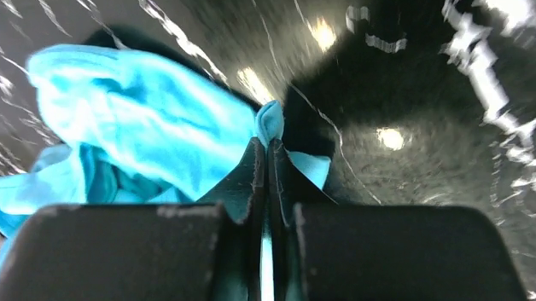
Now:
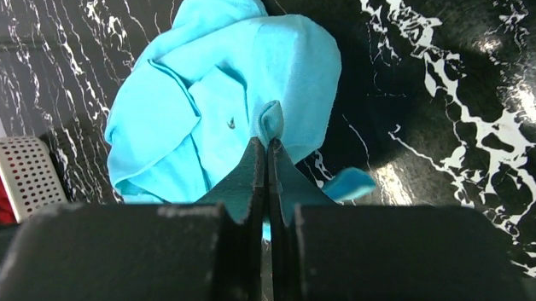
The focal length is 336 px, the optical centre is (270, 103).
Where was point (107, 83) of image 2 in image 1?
[10, 143]
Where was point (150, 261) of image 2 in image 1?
on the gripper
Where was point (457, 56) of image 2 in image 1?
out of view
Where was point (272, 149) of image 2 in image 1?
on the gripper
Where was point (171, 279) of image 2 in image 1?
on the gripper
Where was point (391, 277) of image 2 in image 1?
on the gripper
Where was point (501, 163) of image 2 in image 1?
out of view
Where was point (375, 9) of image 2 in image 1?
[519, 123]
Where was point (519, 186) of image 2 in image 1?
out of view
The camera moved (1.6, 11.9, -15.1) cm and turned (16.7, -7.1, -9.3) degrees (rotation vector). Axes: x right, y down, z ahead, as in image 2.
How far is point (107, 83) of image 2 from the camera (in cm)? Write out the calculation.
Match in image 1: (10, 143)
Lens distortion: small
Without the rotation = (10, 143) rotated by (-16.7, 7.1, 9.3) degrees = (48, 200)
Disparity in y = 200 − 83 = 117 px
Pixels from centre = 200 − 103 = 97 px
Depth = (focal length × move down − pixels from centre × move ahead) ÷ disparity = (336 × 11.9 − 97 × (-15.1)) ÷ 117 = (3998.4 − (-1464.7)) ÷ 117 = 5463.1 ÷ 117 = 46.7 cm
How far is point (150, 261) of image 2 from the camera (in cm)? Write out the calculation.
Match in image 1: it moves with the camera, so can't triangulate
Depth by eye ≈ 3.1 cm
